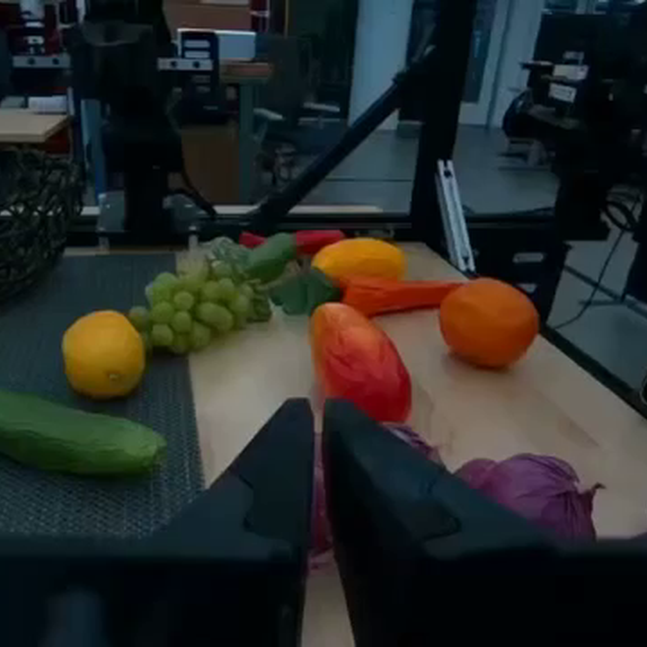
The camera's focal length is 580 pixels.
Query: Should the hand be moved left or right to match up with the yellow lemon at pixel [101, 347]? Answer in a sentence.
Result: To line up with the yellow lemon at pixel [101, 347], the gripper must shift left.
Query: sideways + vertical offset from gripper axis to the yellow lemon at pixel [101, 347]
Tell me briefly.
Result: Go 12.8cm left and 9.2cm down.
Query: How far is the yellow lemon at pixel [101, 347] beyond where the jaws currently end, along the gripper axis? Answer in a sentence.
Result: The gripper's remaining advance to be level with the yellow lemon at pixel [101, 347] is 27.3cm.
